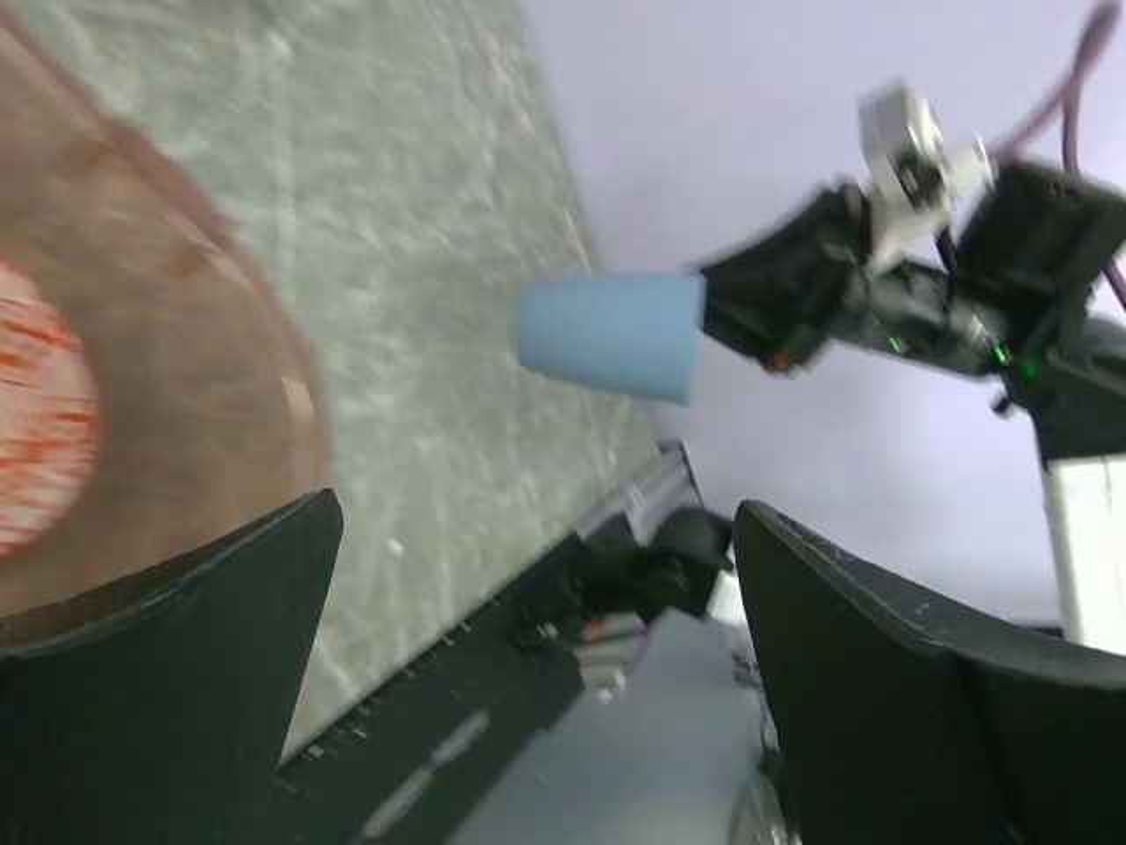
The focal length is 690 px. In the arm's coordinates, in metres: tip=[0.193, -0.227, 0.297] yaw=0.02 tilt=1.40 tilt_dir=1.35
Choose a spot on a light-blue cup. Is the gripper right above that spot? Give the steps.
Light-blue cup: pixel (620, 333)
Spot straight below the gripper: (24, 604)
Error right in the image ≈ 0.173 m
Error up in the image ≈ 0.153 m
Image right, in the arm's axes = (cos(yaw), sin(yaw)) = (cos(0.02), sin(0.02)) = (1.000, 0.020)
Image up, in the arm's axes = (-sin(yaw), cos(yaw)) = (-0.020, 1.000)
Move = error right × image right + error up × image up = 0.173 × (1.000, 0.020) + 0.153 × (-0.020, 1.000) = (0.170, 0.156) m
New position = tip + move = (0.193, -0.227) + (0.170, 0.156) = (0.363, -0.071) m
Length of the move = √(0.170² + 0.156²) = 0.231 m
Lined up (within 0.02 m)? 0.231 ≥ 0.02, so no
